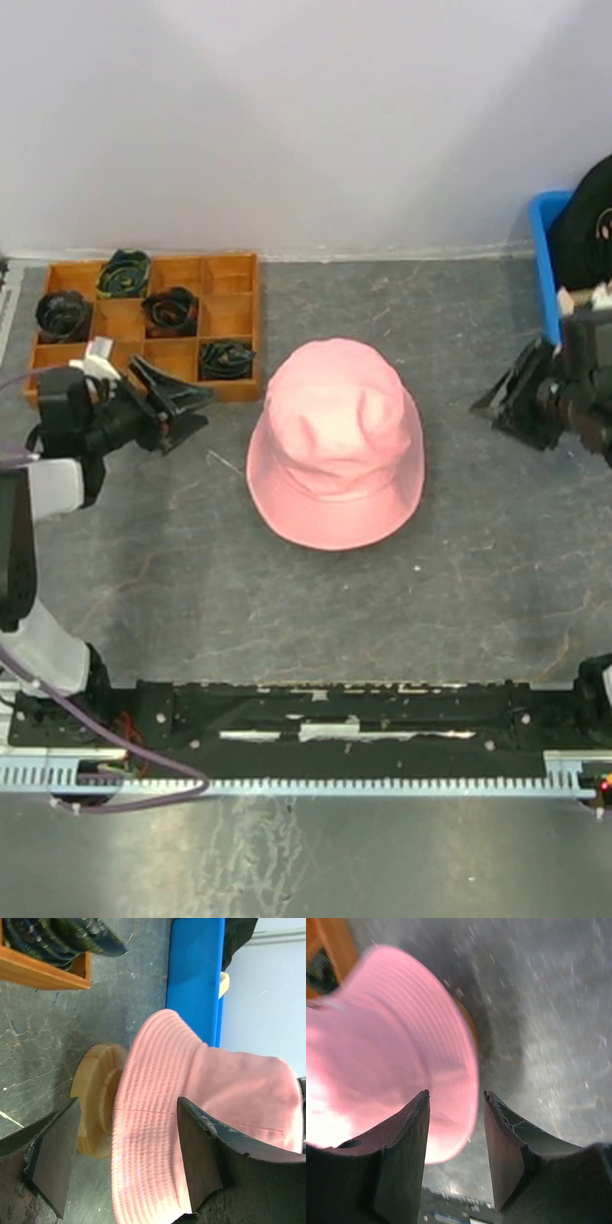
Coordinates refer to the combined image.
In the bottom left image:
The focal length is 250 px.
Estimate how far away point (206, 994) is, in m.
0.57
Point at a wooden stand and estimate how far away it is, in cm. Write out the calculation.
Position in the image: (92, 1103)
Edge pixels: (84, 1154), (104, 1043)
Size in the image = √((104 - 84)² + (1154 - 1043)²) = 113 px
Actual size ≈ 13.7 cm
Distance = focal length · actual size / size in the image = 250 · 13.7 / 113 = 30.3 cm
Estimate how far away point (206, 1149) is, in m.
0.09
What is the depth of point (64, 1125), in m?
0.11
